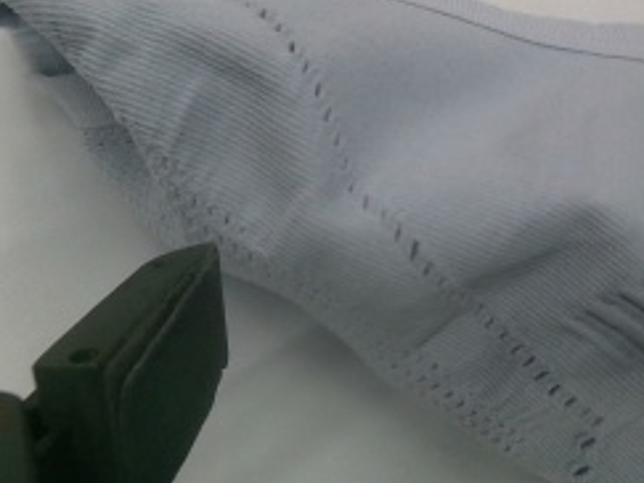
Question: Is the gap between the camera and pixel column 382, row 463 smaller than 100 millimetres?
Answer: Nope.

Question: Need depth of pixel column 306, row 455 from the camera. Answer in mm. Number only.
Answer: 147

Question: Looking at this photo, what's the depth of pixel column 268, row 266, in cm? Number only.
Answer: 9.8

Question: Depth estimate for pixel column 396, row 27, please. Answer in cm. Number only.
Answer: 9.9

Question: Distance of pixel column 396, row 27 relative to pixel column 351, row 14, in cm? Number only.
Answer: 0.8

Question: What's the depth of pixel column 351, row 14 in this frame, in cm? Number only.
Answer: 9.8

